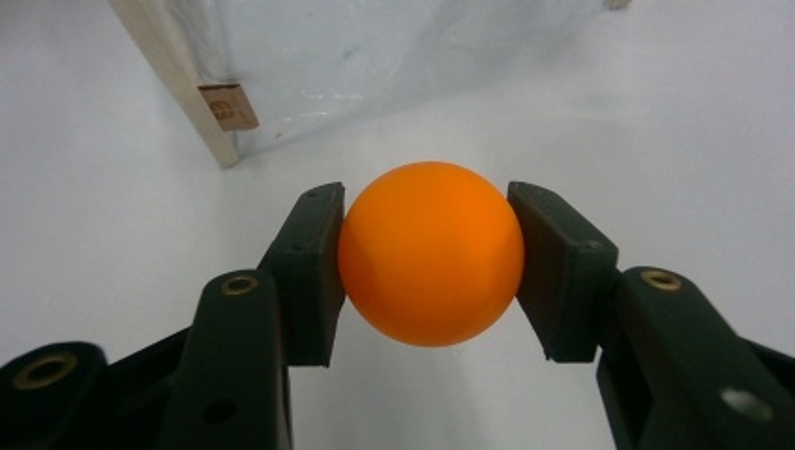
From the camera's view, is the claim 'the orange ball is not right of the brown tag near x=224, y=98' mistaken?
Answer:
Yes.
With the least rotation, the arm should get the brown tag near x=224, y=98 off the edge of the image. Should the camera yaw left or right?
Answer:
Right.
With depth measured from the camera, does `depth(the brown tag near x=224, y=98) < depth(the orange ball)` hold?
Answer:
No.
